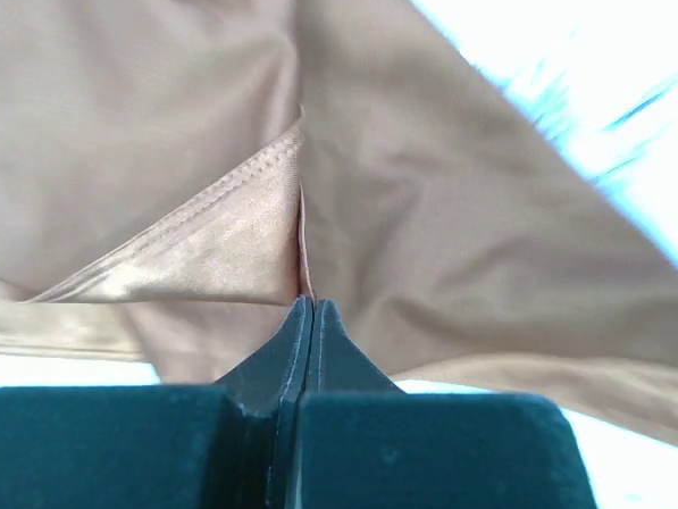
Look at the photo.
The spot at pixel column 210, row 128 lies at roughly 21.7 centimetres from the camera.
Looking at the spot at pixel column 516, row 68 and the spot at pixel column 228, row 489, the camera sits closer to the spot at pixel column 228, row 489.
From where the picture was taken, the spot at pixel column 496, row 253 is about 23.3 centimetres away.
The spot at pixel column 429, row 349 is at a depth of 24.2 centimetres.
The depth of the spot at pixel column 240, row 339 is 24.0 centimetres.
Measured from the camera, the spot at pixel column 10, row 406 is 3.2 centimetres away.
